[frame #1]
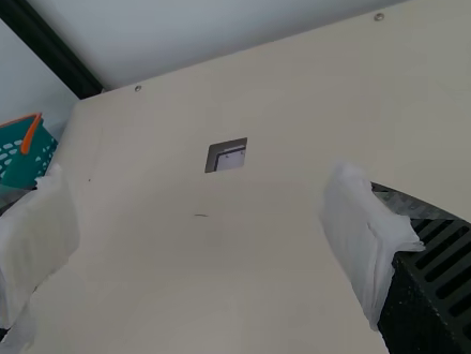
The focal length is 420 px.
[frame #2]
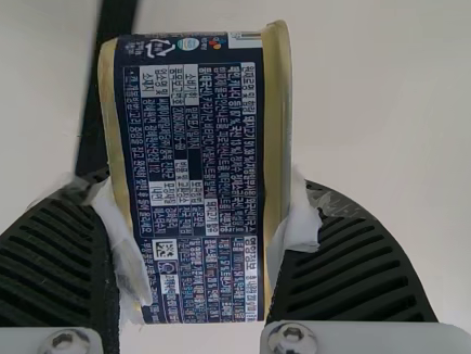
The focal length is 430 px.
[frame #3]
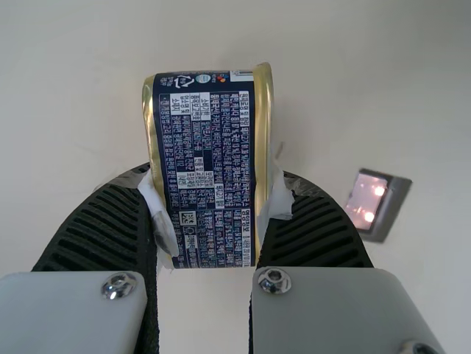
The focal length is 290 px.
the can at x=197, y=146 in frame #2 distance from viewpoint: 10.3 cm
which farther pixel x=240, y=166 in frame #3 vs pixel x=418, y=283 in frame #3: Pixel x=418, y=283 in frame #3
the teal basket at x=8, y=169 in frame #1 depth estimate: 72.0 cm
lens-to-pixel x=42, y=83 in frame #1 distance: 90.4 cm
